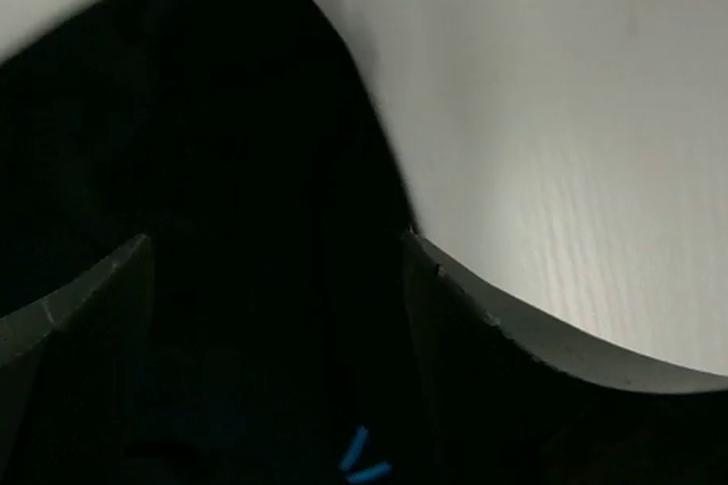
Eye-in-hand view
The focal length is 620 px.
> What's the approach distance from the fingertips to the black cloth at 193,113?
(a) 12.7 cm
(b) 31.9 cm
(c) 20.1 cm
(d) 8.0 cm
a
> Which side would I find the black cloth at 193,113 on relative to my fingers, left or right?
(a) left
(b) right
a
